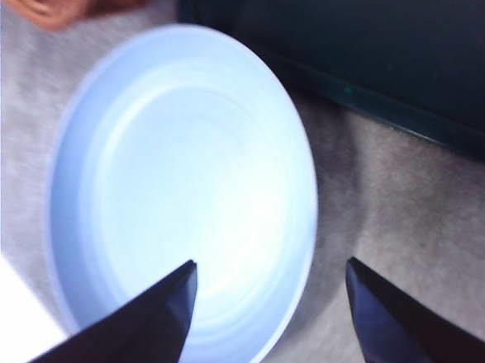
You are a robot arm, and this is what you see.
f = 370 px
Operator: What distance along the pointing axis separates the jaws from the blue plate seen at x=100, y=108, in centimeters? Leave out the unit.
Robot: 13.3
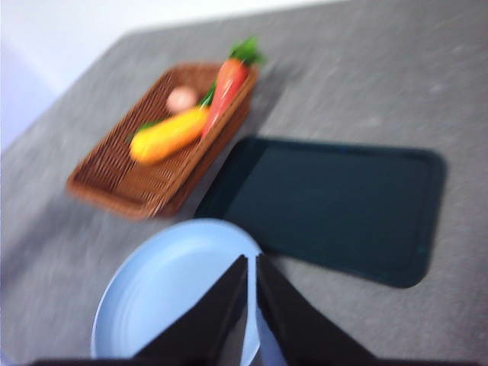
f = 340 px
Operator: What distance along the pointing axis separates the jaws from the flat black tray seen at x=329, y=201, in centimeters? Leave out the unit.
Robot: 24.1
